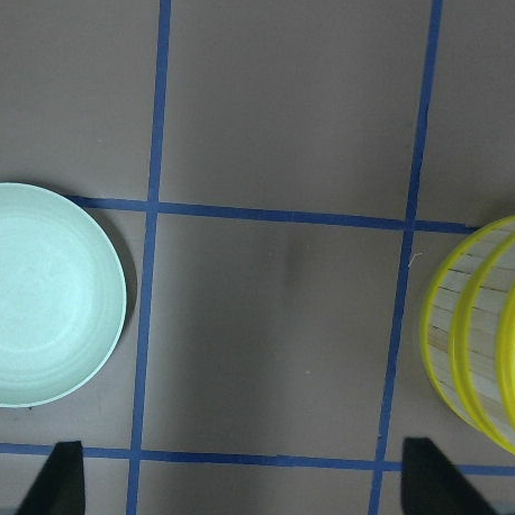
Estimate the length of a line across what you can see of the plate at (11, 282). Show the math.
Physical size ≈ 20.1 cm
Edges: (10, 183), (10, 406)
Apparent size = 406 - 183 = 223 px
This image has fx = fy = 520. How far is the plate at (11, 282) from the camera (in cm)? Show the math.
Distance = focal length * physical size / apparent size = 520 * 20.1 / 223 = 46.9 cm
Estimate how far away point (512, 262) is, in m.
0.399
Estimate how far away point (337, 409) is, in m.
0.510
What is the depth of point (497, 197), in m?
0.493
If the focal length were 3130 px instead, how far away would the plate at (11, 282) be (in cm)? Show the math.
Distance = focal length * physical size / apparent size = 3130 * 20.1 / 223 = 282.1 cm
